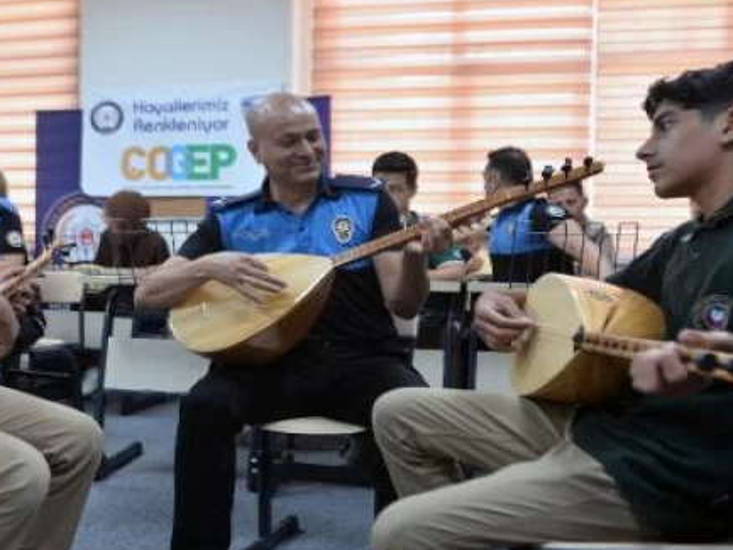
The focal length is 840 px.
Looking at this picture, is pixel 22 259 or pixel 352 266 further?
pixel 22 259

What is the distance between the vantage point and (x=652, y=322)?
1.40m

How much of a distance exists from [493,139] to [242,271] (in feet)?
11.2

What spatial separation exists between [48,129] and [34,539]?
4.30 metres

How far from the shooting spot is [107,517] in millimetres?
2509

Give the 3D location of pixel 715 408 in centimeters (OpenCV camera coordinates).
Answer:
(48, 18, 119)

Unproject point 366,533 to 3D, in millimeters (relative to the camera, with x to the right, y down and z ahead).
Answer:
(-1, 764, 2447)

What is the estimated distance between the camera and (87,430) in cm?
166

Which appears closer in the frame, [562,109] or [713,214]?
[713,214]

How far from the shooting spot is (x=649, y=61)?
5012mm

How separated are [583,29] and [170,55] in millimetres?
2522

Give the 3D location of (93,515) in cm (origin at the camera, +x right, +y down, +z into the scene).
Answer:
(-85, 75, 252)

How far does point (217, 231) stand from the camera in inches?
89.3

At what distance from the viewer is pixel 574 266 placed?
3156 mm

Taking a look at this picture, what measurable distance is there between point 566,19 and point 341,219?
3414 millimetres

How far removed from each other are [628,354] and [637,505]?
210mm

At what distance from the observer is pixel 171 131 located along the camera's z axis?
5.19 m

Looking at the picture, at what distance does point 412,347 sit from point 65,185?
377 centimetres

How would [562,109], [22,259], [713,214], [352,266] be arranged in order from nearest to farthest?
[713,214]
[352,266]
[22,259]
[562,109]

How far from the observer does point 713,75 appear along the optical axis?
1.37 meters

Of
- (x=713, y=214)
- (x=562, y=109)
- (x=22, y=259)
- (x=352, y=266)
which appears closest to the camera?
(x=713, y=214)

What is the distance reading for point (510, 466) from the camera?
1404 millimetres

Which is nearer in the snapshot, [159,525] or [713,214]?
[713,214]
